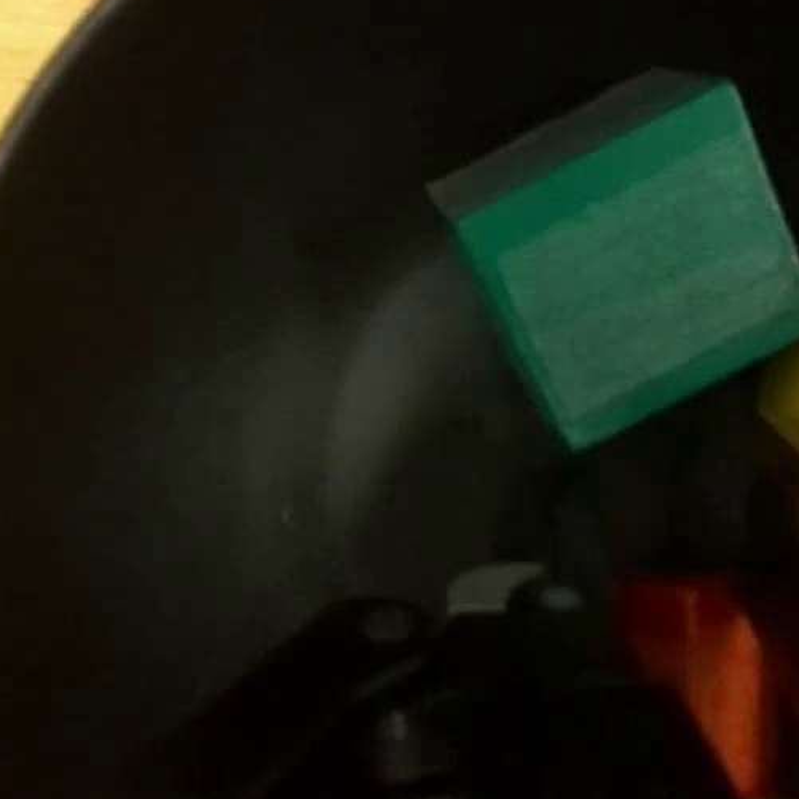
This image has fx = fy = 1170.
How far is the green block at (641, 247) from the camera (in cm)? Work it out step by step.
True size: about 3.9 cm
Edge pixels: (496, 323), (771, 180)
Apparent size = sqrt((771 - 496)^2 + (323 - 180)^2) = 310 px
Distance = focal length * true size / apparent size = 1170 * 3.9 / 310 = 14.7 cm
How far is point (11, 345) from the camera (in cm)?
13.4
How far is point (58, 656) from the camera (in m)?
0.146
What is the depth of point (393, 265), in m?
0.181
